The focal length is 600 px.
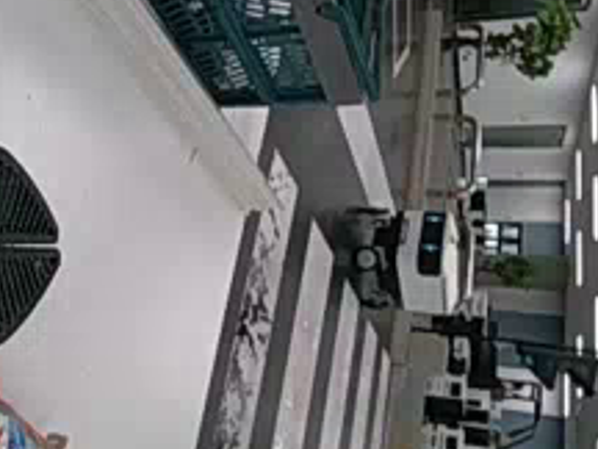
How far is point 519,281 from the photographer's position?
13.865 m

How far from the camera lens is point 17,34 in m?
0.345

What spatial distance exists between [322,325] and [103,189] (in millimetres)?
3449

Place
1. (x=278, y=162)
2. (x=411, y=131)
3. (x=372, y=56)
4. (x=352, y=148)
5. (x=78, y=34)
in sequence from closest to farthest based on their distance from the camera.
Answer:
(x=78, y=34)
(x=372, y=56)
(x=278, y=162)
(x=352, y=148)
(x=411, y=131)

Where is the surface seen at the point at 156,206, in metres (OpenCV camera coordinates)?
(-0.120, -0.015, 0.497)

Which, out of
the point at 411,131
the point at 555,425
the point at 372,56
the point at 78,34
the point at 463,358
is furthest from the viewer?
the point at 555,425

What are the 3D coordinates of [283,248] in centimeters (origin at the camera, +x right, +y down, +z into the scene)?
(-8.4, 12.1, 306.2)

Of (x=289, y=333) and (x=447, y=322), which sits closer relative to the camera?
(x=289, y=333)

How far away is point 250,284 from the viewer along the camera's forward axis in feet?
8.686

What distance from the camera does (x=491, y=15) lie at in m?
9.299

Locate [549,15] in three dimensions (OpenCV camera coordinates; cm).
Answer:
(323.8, -272.3, 820.4)

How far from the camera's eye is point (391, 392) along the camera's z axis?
646.8cm

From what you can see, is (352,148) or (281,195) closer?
(281,195)

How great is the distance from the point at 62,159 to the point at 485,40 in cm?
949.5

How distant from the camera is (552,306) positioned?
13606 mm

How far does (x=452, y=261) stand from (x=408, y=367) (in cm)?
245.1

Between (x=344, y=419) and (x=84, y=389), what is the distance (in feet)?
14.014

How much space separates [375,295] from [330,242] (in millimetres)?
1147

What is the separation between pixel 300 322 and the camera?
333.9cm

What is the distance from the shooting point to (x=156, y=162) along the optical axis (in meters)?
0.495

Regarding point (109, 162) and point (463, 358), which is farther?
point (463, 358)

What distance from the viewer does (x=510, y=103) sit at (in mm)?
12106

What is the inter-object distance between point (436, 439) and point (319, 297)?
5.735 m
